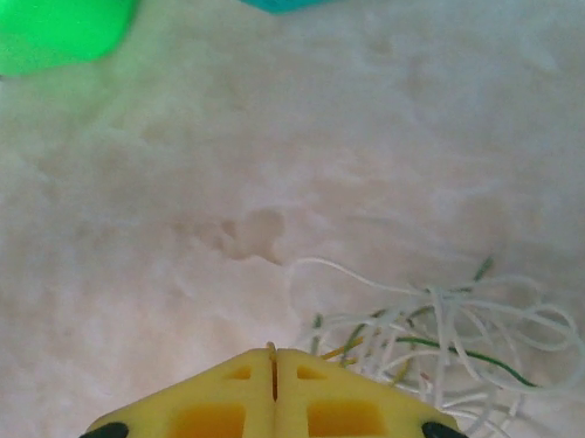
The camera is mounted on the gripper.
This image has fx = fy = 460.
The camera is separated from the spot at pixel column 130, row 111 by 0.312 m.
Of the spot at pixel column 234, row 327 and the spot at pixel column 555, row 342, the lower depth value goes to the spot at pixel column 555, row 342.
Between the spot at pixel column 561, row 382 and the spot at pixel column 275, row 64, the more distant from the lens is the spot at pixel column 275, row 64.
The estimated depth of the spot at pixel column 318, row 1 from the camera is 0.232 m.
